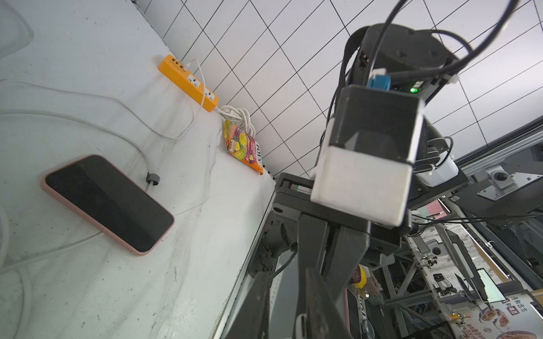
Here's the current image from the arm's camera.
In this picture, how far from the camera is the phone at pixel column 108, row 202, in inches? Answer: 10.6 inches
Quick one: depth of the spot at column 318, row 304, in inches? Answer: 2.8 inches
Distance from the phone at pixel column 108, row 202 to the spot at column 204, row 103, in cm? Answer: 35.8 centimeters
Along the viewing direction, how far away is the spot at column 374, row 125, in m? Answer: 0.073 meters
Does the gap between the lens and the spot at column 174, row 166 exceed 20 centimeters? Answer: Yes
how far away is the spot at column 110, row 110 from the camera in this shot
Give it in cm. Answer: 33.6 centimeters
